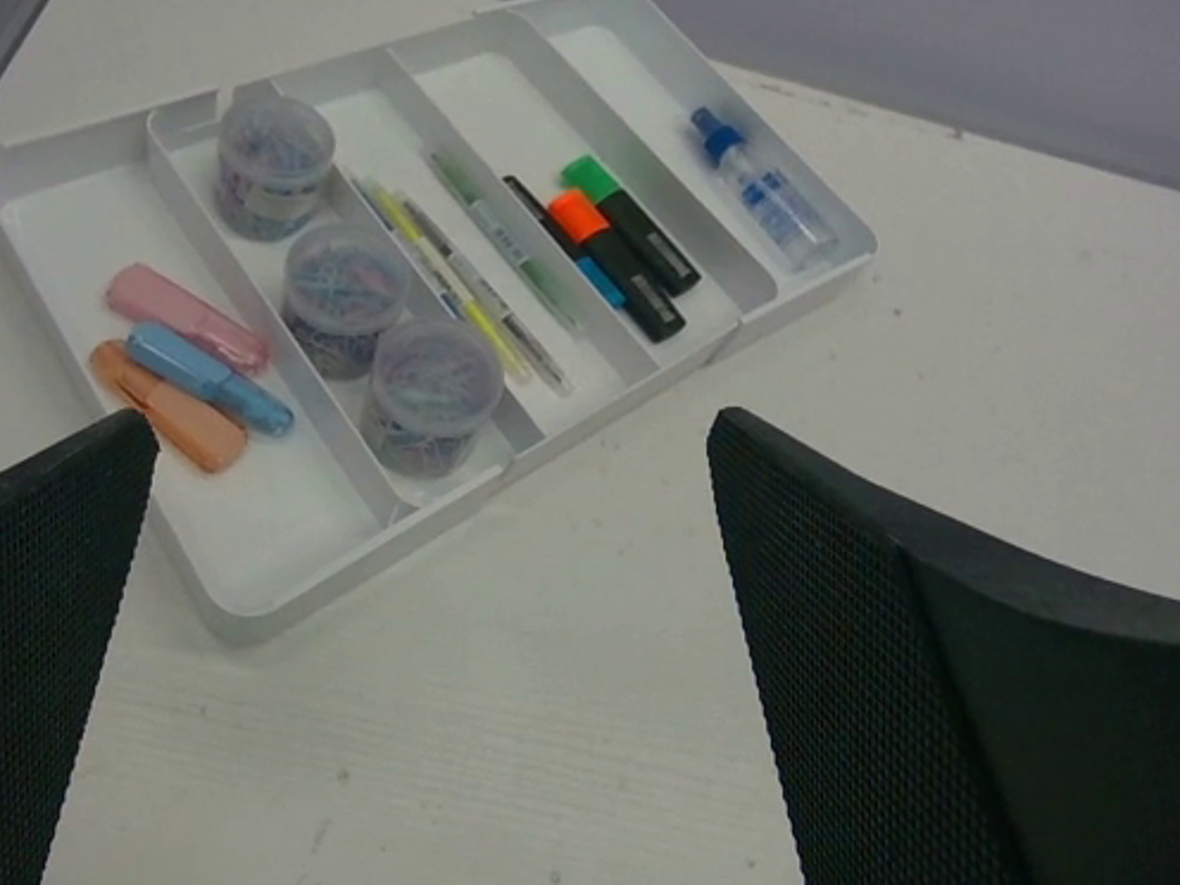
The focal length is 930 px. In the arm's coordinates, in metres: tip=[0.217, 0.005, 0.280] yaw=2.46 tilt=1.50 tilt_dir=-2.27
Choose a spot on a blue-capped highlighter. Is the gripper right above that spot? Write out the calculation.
Blue-capped highlighter: pixel (162, 350)
Spot straight below the gripper: (291, 802)
Error right in the picture ≈ -0.082 m
Error up in the picture ≈ 0.180 m
Picture right, in the arm's axes = (cos(yaw), sin(yaw)) = (cos(2.46), sin(2.46)) = (-0.777, 0.630)
Picture up, in the arm's axes = (-sin(yaw), cos(yaw)) = (-0.630, -0.777)
Move = error right · picture right + error up · picture up = -0.082 · (-0.777, 0.630) + 0.180 · (-0.630, -0.777) = (-0.050, -0.192) m
New position = tip + move = (0.217, 0.005) + (-0.050, -0.192) = (0.167, -0.187) m
Length of the move = √((-0.050)² + (-0.192)²) = 0.198 m
Lined up (within 0.02 m)? 0.198 ≥ 0.02, so no
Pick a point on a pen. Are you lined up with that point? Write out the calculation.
Pen: pixel (443, 165)
Spot straight below the gripper: (291, 802)
Error right in the picture ≈ 0.051 m
Error up in the picture ≈ 0.344 m
Picture right, in the arm's axes = (cos(yaw), sin(yaw)) = (cos(2.46), sin(2.46)) = (-0.777, 0.630)
Picture up, in the arm's axes = (-sin(yaw), cos(yaw)) = (-0.630, -0.777)
Move = error right · picture right + error up · picture up = 0.051 · (-0.777, 0.630) + 0.344 · (-0.630, -0.777) = (-0.256, -0.235) m
New position = tip + move = (0.217, 0.005) + (-0.256, -0.235) = (-0.039, -0.230) m
Length of the move = √((-0.256)² + (-0.235)²) = 0.348 m
Lined up (within 0.02 m)? 0.348 ≥ 0.02, so no
